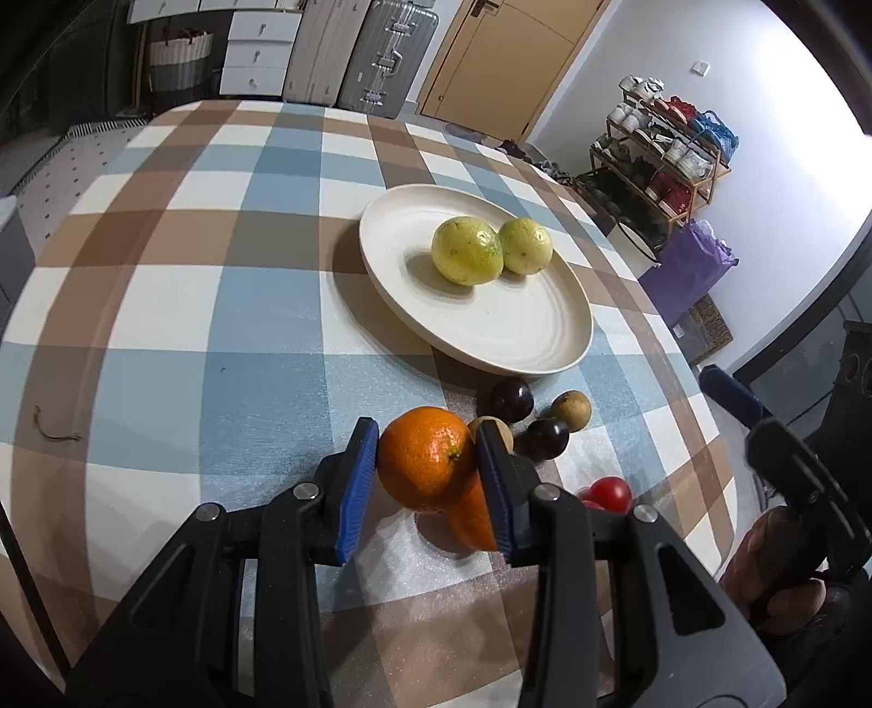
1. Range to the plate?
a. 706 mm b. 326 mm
b
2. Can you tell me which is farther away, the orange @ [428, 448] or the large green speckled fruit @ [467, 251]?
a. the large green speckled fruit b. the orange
a
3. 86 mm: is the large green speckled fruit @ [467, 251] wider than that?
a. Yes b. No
b
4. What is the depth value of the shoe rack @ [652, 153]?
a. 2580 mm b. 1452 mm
b
